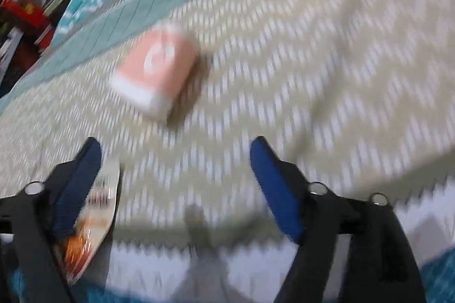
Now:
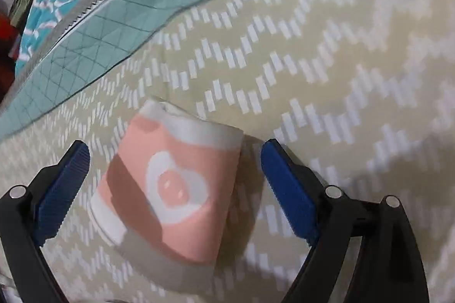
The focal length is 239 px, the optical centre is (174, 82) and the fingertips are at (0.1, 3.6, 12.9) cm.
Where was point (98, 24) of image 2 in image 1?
[133, 7]
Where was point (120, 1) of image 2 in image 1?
out of view
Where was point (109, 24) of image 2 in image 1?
[140, 7]
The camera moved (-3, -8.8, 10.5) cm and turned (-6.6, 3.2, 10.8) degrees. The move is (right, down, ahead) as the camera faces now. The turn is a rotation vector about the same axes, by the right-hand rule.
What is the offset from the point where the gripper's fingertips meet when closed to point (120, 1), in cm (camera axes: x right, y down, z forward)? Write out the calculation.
Match in image 1: out of view, so can't triangulate
Depth ~ 24.6 cm
Right of the camera ~ -5.9 cm
Down from the camera ~ -8.9 cm
Offset = (right, down, depth) - fingertips = (-5.9, -8.9, 24.6) - (0.1, 3.6, 12.9) = (-6.0, -12.5, 11.7) cm
Between the fingers? no
